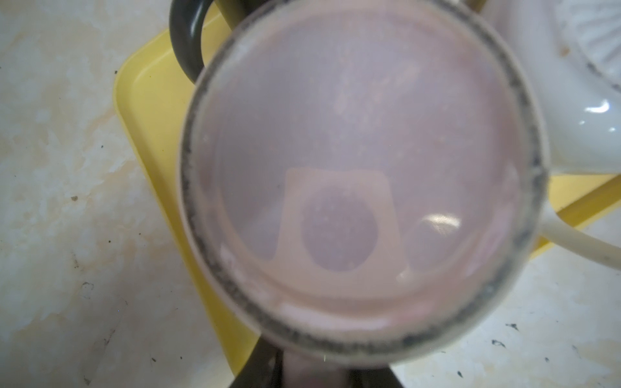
Prompt: Which of the point at 462,344 and the point at 94,231 is the camera farther from?
Response: It's the point at 94,231.

Prompt: Looking at this photo, what's the depth of the point at 120,271?
Response: Looks like 0.178 meters.

Prompt: Give an estimate of the distance between the point at 216,327 and the point at 462,344.
Response: The distance is about 0.167 meters.

